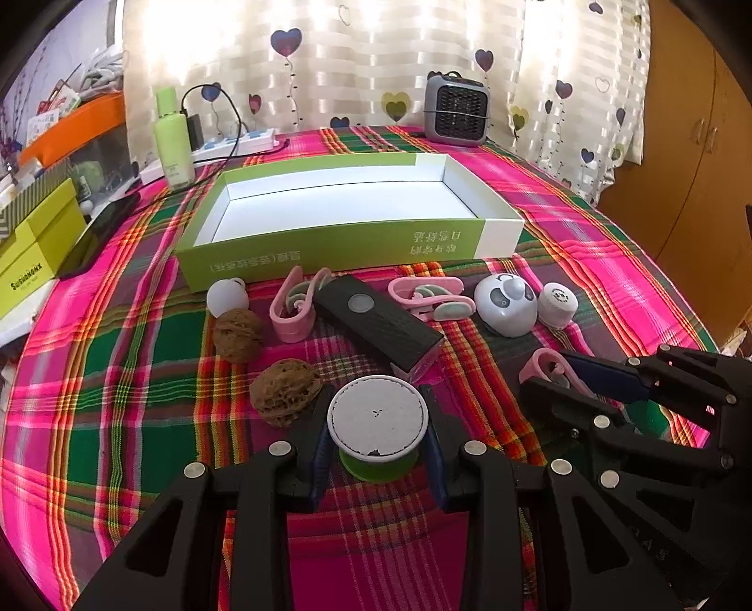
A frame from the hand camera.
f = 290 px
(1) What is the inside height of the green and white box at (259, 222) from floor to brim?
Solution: 3.4 centimetres
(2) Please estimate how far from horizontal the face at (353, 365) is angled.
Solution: 0°
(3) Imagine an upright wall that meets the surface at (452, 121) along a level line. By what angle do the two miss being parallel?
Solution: 4°
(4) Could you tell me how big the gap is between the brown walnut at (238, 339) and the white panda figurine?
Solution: 11.4 centimetres
